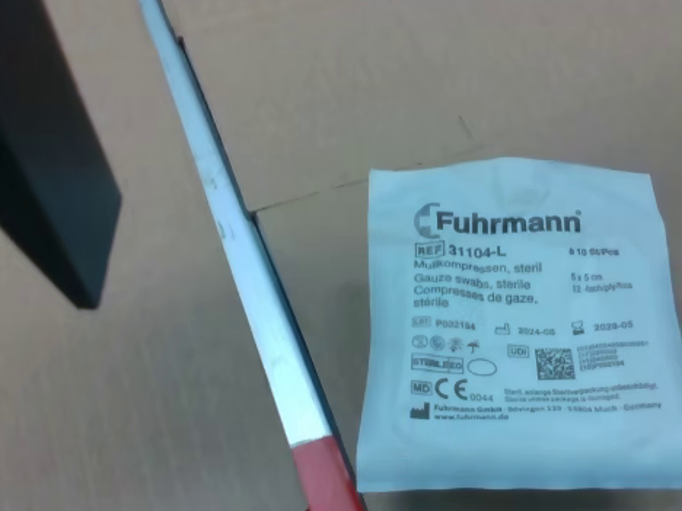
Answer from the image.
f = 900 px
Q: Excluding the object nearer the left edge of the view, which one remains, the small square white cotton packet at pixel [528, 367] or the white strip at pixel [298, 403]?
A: the small square white cotton packet
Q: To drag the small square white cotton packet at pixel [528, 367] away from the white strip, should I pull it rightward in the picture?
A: yes
